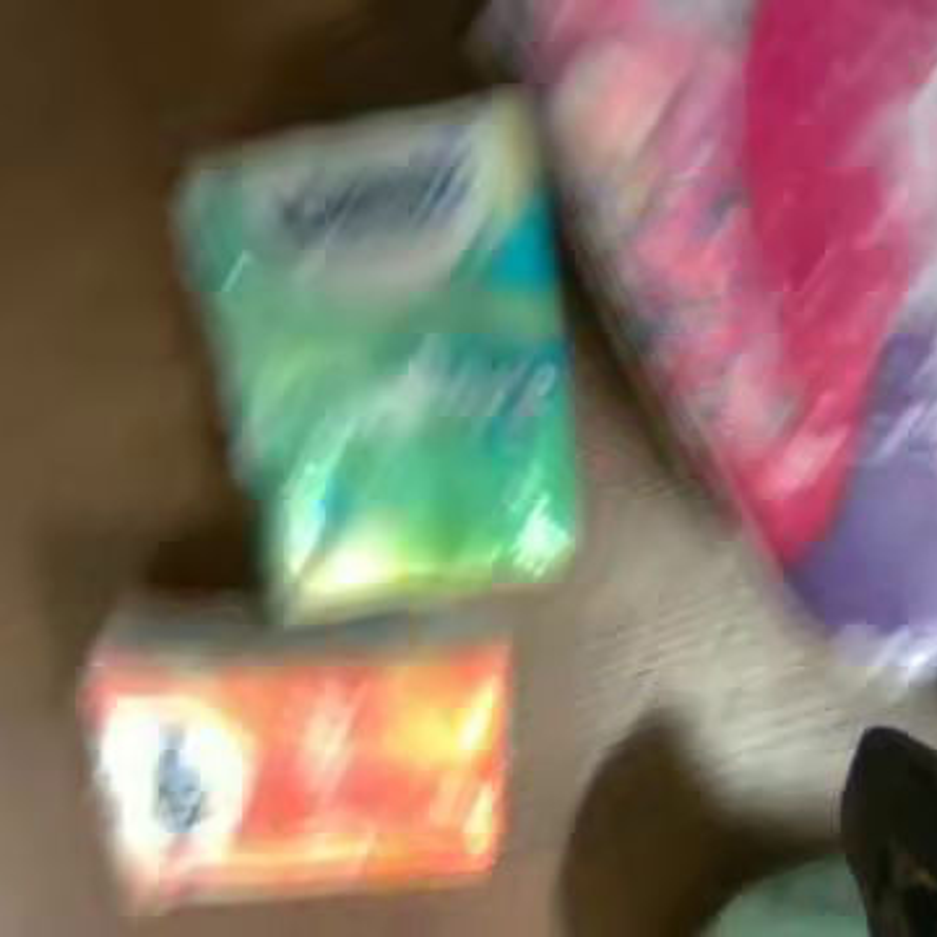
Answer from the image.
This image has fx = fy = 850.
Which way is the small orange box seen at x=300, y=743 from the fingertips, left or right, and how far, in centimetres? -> It comes to 2 cm to the left.
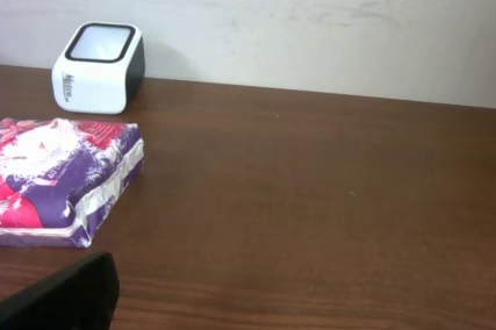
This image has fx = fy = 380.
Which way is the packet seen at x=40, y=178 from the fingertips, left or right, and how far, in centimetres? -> It comes to 20 cm to the left.
